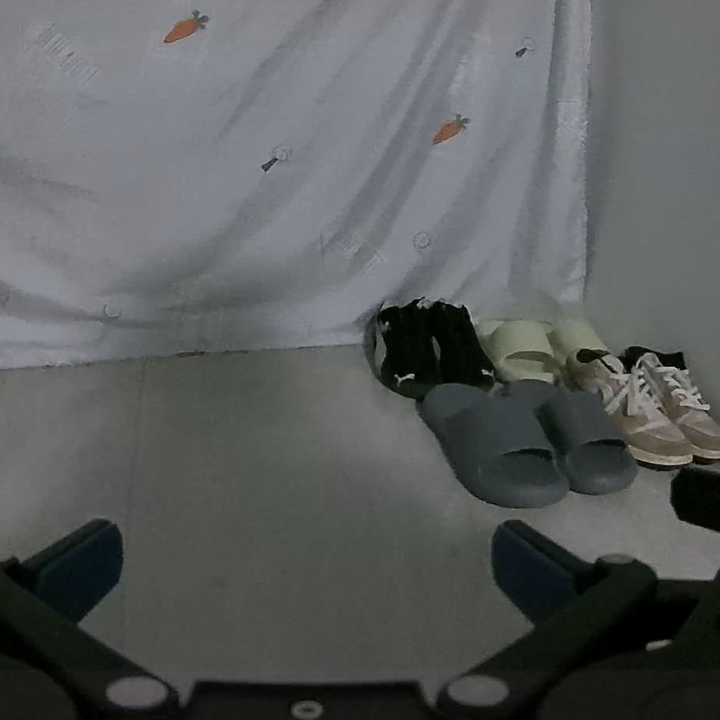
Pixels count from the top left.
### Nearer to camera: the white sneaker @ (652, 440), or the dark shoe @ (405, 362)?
the white sneaker

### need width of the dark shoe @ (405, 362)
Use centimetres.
about 9.3 centimetres

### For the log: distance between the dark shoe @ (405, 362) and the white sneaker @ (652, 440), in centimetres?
about 36.5 centimetres

